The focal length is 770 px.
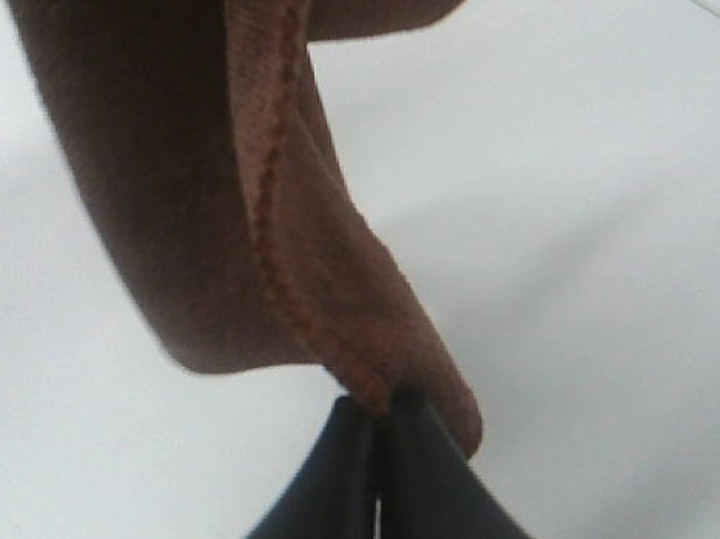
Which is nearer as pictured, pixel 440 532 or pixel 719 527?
pixel 440 532

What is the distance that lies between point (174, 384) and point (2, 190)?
136 mm

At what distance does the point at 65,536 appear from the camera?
0.299m

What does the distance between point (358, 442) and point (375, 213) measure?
0.249m

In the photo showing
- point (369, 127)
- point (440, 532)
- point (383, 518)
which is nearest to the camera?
point (440, 532)

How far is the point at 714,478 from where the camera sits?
0.295 m

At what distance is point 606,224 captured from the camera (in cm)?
34.0

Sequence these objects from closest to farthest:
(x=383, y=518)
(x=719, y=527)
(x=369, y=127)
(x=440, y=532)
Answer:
1. (x=440, y=532)
2. (x=383, y=518)
3. (x=719, y=527)
4. (x=369, y=127)

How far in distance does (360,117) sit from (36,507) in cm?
21.5

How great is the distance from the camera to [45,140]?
0.390 metres

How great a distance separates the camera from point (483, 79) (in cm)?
37.8

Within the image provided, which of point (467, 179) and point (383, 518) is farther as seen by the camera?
point (467, 179)

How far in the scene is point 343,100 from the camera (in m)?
0.371

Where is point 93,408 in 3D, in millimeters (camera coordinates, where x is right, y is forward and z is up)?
(-107, 317, -56)

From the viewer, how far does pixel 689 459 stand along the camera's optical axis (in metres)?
0.298

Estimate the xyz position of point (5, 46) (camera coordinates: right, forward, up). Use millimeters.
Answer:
(-189, 417, 119)

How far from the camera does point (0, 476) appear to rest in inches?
12.13

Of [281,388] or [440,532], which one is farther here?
[281,388]

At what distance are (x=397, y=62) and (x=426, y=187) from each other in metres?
0.074

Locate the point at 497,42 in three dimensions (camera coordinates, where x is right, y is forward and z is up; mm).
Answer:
(70, 391, 116)

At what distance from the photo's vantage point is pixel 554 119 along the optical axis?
36.8 cm

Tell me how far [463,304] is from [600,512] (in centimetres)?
9.6

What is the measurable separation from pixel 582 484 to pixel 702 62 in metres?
0.232
